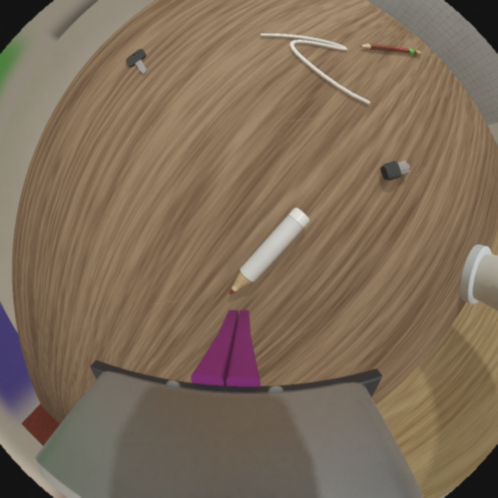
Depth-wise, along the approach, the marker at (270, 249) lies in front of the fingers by 23 millimetres.
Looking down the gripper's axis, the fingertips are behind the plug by 22 millimetres.
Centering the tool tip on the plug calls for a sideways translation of 139 millimetres right.
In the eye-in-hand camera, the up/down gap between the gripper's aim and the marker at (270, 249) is 41 millimetres up.
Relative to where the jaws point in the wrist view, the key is 266 millimetres up.
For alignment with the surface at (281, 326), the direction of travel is right.
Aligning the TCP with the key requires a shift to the left.
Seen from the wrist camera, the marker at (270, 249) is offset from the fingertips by 23 millimetres right.
